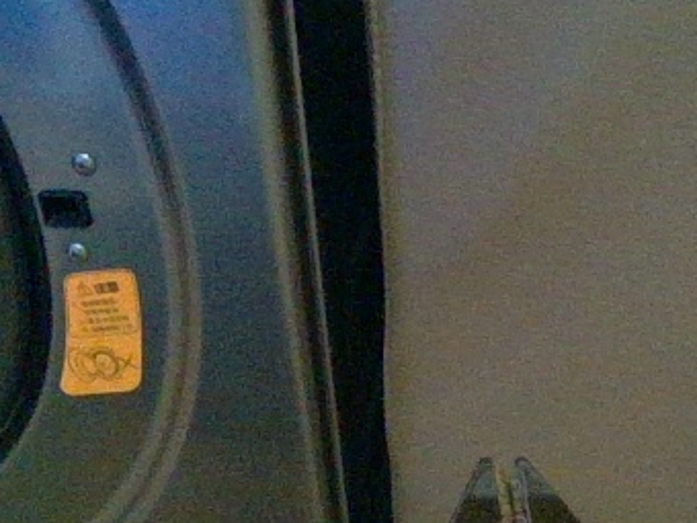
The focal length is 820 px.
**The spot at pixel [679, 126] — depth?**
That's 288 mm.

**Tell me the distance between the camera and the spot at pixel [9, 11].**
Maybe 289 mm.

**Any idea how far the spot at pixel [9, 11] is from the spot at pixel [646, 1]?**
It's about 215 mm.

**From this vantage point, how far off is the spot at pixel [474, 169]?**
The depth is 311 mm.

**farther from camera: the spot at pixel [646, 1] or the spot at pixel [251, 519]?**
It would be the spot at pixel [251, 519].

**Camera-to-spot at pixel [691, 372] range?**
Estimated at 340 mm.

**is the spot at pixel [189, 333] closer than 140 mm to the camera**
no

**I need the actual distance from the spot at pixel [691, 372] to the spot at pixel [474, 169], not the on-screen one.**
roughly 133 mm

